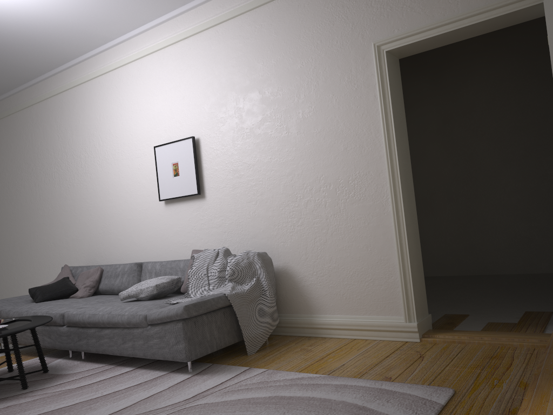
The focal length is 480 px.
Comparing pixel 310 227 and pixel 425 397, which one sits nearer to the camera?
pixel 425 397

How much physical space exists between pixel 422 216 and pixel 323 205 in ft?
11.1

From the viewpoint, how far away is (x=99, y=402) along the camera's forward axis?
2921mm

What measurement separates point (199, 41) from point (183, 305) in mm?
2675

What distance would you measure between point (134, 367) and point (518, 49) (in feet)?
19.0

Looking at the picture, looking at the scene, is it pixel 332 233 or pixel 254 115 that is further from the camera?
pixel 254 115

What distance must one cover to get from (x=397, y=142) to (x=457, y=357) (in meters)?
1.57

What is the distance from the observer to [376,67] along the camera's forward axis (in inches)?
142

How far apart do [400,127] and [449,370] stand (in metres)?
1.80

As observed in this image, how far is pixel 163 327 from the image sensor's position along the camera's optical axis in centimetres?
338

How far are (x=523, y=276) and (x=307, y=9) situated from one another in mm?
4256

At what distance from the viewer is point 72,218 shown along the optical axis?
5.96 m

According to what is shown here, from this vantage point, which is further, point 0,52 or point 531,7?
point 0,52

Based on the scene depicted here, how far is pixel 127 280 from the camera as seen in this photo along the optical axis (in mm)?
4795

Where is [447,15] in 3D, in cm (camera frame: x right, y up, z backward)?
(106, 134, -334)

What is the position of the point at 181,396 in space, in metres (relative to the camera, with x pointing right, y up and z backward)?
(-0.69, -1.13, -2.87)

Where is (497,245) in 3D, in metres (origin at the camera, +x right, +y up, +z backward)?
(2.69, -0.50, -6.38)

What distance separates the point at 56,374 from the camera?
12.1 feet

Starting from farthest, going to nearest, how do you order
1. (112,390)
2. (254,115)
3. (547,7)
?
(254,115)
(112,390)
(547,7)

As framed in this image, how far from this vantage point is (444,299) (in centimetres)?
511

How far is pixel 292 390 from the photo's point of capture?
276cm

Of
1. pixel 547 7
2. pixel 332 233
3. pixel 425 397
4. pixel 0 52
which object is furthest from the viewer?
pixel 0 52

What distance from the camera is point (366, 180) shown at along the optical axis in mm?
3724
